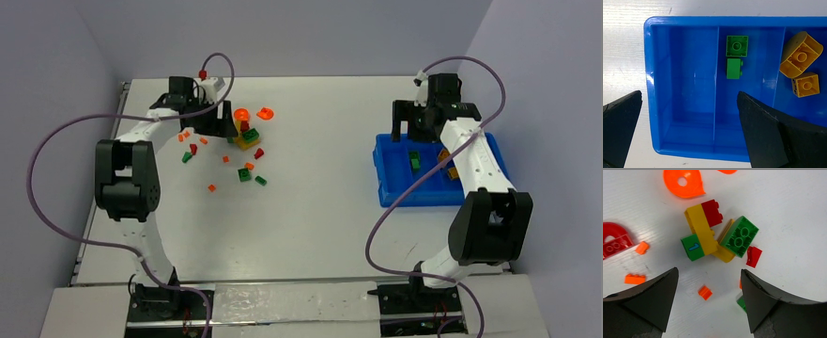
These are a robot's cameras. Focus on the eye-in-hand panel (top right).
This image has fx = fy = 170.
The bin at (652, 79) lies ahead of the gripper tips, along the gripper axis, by 5.4 cm.
